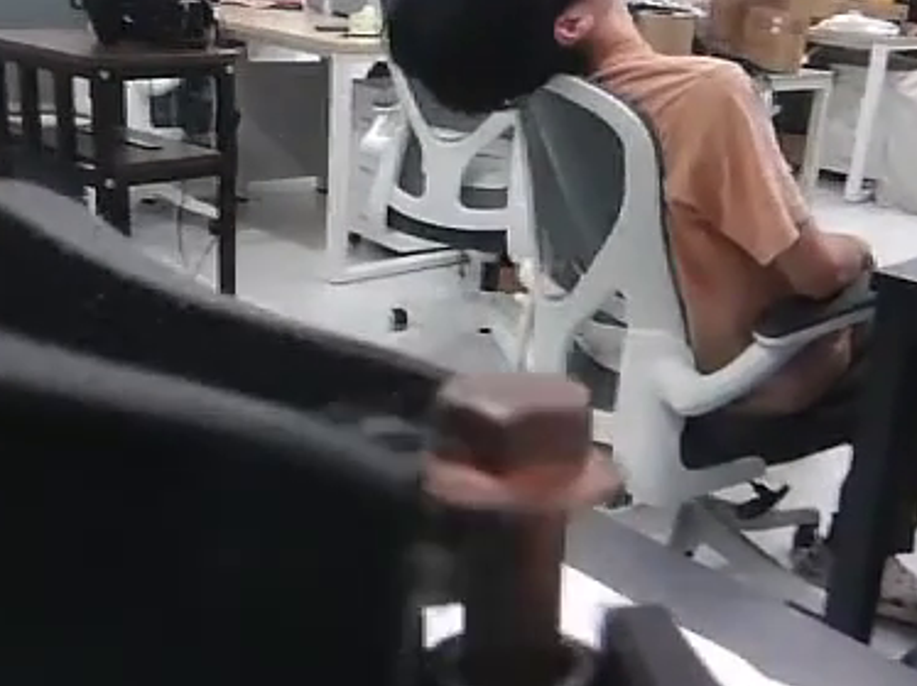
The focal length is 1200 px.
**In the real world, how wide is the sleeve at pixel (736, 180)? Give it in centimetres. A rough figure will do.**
About 13 centimetres across.

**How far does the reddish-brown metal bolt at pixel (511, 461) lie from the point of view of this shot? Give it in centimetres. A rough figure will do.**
Close to 11 centimetres.

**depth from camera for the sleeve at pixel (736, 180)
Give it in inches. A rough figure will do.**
Somewhere near 59 inches.

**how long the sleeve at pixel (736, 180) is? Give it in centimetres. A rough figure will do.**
Looks like 23 centimetres.

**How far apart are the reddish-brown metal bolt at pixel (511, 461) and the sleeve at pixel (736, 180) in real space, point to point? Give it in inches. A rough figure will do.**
They're about 57 inches apart.

